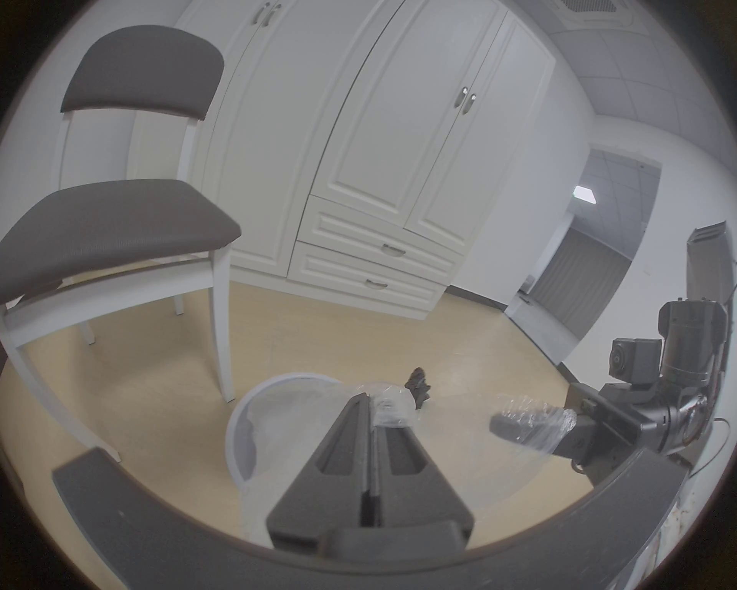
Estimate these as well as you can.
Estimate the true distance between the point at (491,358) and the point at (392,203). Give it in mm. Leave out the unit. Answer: 1094
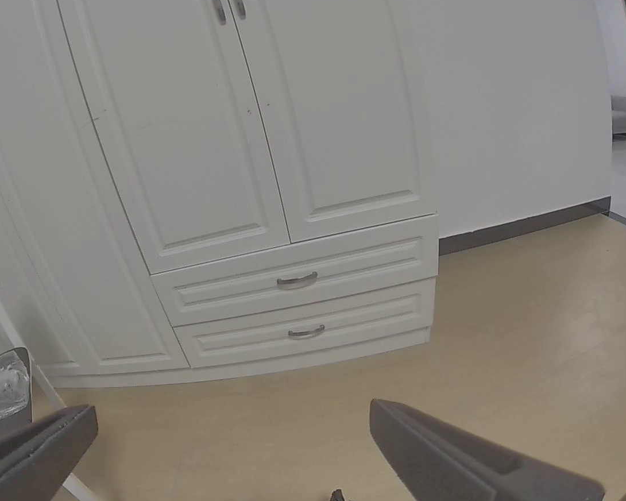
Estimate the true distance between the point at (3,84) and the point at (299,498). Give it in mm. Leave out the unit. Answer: 1306
